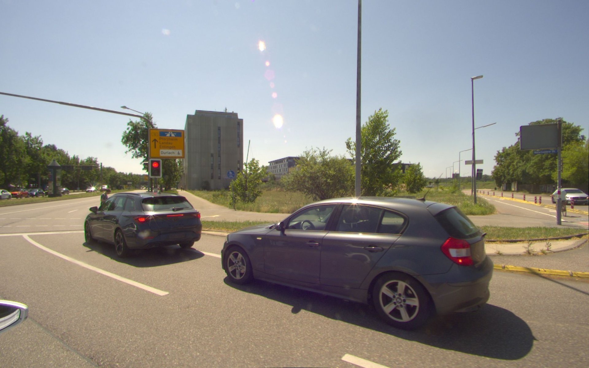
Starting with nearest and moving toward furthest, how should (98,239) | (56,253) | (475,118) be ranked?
(56,253), (98,239), (475,118)

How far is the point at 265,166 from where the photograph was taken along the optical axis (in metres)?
23.5

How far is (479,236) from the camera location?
343 centimetres

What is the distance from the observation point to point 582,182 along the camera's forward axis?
152 feet

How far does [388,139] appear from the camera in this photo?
1870 centimetres

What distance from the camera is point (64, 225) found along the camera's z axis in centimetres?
1331

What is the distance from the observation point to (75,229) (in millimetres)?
12180

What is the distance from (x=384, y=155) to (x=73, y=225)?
1627 centimetres

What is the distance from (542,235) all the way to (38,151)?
8372 cm

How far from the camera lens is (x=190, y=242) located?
715 cm

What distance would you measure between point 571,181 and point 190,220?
2337 inches

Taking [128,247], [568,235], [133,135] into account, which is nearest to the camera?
[128,247]

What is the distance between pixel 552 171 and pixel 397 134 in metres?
50.7

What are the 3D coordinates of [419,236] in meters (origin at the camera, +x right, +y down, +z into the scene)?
(1.38, 0.50, 3.34)

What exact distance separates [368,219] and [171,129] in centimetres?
1643

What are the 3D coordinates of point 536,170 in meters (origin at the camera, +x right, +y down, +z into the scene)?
(44.07, -3.28, 54.96)

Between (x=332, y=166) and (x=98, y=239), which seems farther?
(x=332, y=166)

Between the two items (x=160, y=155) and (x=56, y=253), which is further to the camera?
(x=160, y=155)

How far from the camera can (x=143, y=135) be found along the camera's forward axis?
36797mm

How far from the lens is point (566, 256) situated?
7260 millimetres

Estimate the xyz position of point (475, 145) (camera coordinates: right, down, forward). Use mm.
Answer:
(11372, -2692, 18992)

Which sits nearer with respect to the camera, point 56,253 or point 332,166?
point 56,253

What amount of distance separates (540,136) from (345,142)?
9.51 m
